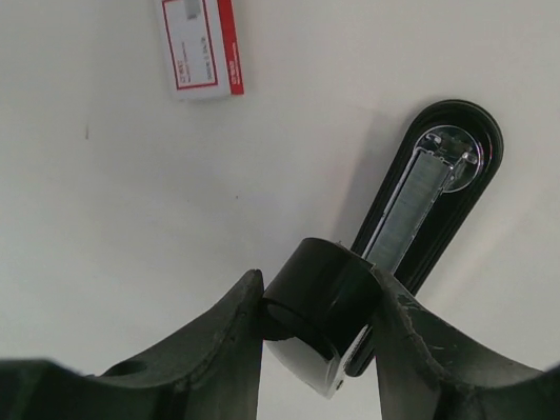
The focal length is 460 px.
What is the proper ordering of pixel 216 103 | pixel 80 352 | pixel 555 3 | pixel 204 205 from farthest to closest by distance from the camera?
1. pixel 80 352
2. pixel 204 205
3. pixel 216 103
4. pixel 555 3

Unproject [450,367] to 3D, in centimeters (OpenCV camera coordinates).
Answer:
(2.7, 2.5, 6.8)

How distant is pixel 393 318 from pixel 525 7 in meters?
0.14

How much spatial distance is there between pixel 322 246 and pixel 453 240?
9.3cm

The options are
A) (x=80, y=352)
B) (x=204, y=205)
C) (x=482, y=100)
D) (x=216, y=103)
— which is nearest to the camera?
(x=482, y=100)

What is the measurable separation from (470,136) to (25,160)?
0.30 metres

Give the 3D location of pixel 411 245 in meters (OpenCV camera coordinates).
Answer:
(0.058, 0.016, 0.196)

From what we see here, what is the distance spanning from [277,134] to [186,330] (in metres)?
0.15

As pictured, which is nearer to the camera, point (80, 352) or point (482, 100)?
point (482, 100)

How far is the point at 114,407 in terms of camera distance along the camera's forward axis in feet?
0.15

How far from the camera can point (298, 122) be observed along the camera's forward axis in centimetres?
22.8

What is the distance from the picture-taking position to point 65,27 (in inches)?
11.16

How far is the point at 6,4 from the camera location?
11.85 inches

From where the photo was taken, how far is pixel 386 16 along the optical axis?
0.632ft

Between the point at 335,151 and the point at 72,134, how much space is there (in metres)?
0.18

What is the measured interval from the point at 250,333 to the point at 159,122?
194 millimetres

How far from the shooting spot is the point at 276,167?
9.51 inches

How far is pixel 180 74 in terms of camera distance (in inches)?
9.38

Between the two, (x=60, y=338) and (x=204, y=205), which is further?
(x=60, y=338)

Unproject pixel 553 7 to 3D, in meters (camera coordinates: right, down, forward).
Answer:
(0.102, -0.076, 0.162)

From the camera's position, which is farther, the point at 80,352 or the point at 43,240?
the point at 80,352

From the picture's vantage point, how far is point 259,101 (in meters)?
0.23

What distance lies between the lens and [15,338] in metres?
0.43
